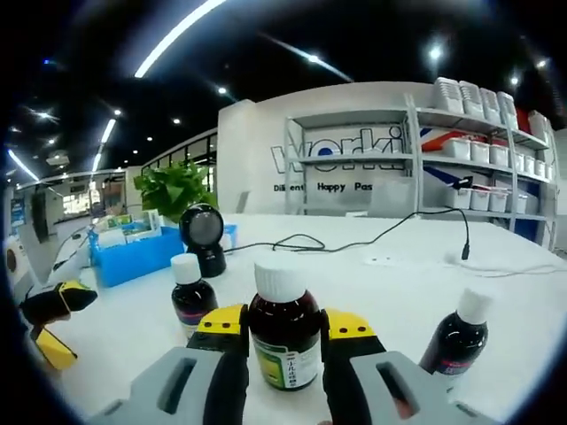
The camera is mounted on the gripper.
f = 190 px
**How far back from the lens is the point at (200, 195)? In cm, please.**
It's about 68.7 cm away.

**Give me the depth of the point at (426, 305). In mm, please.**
The depth is 186 mm.

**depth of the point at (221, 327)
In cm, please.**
That's 7.4 cm.

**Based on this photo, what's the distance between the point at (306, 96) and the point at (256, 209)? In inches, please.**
It comes to 80.2 in.

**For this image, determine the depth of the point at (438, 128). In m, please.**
1.642 m, roughly.

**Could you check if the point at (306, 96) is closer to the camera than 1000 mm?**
No

